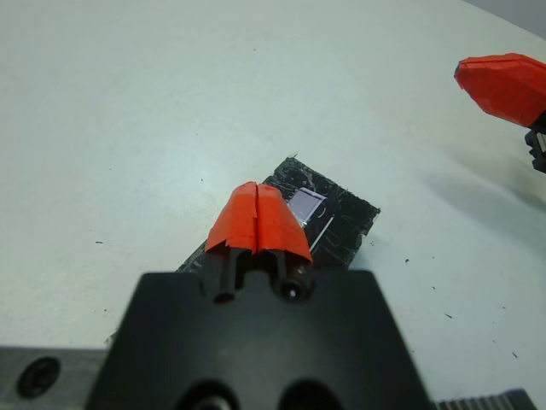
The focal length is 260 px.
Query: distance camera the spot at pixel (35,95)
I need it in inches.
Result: about 6.5 in
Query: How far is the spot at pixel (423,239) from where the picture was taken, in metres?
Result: about 0.152 m
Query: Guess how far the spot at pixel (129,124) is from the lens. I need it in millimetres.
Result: about 164 mm
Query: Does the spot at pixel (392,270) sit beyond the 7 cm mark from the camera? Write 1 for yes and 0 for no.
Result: 1
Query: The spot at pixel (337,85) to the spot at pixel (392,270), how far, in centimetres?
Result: about 16.4 cm
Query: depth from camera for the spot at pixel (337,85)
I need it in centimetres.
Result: about 22.1 cm
